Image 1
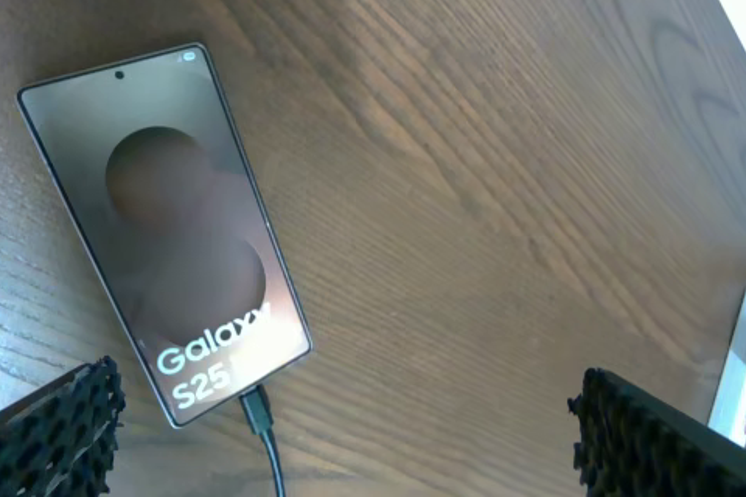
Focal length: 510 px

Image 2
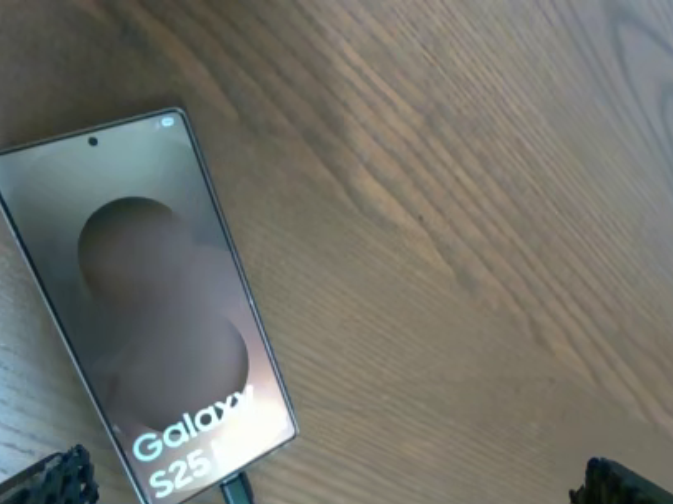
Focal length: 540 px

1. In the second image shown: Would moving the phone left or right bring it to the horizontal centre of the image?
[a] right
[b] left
a
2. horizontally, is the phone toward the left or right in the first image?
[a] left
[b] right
a
